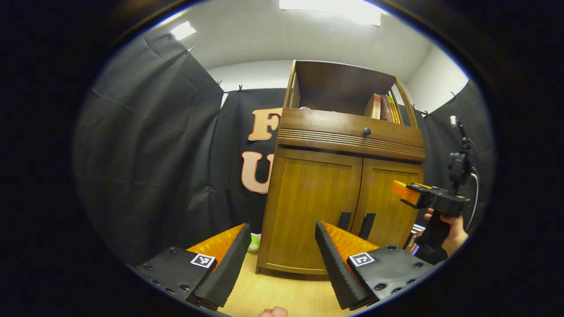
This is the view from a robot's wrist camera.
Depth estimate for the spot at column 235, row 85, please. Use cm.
149.0 centimetres

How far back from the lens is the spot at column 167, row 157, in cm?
67.1 centimetres

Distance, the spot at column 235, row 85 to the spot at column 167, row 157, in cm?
135.1 centimetres

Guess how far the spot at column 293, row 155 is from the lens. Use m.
0.463 metres

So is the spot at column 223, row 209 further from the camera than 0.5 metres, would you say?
yes

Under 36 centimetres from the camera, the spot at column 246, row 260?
no

